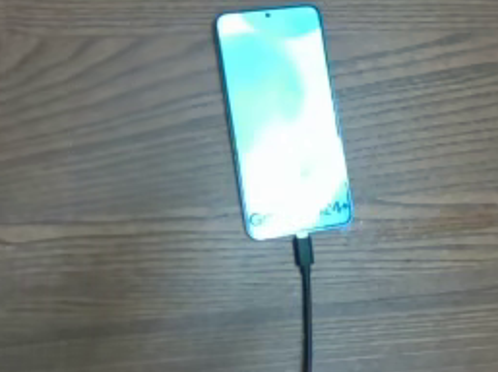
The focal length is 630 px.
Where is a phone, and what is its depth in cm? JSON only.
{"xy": [270, 39], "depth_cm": 43.7}
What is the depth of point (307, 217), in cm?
44.2
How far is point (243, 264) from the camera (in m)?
0.441
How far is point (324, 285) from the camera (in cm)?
45.2
